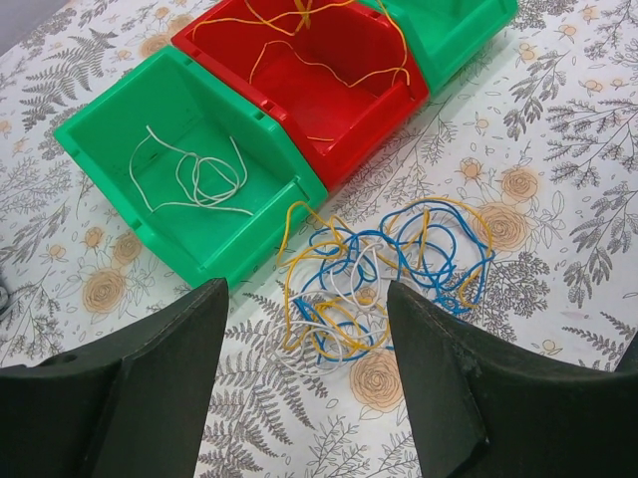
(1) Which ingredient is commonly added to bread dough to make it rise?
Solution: Yeast.
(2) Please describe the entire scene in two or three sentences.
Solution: Red and green plastic bins stand in a row on a surface covered with a floral and leaf pattern, and some of them hold white or yellow cords. A tangled pile of blue, yellow and white cords lies on the surface beside the bins. Two dark gripper fingers extend into view from the bottom of the picture.
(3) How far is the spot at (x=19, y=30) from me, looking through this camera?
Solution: About 49.4 cm from the camera.
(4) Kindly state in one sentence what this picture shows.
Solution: The picture shows a dark two-fingered gripper above a floral-patterned surface, facing a tangle of coloured cords beside red and green bins.
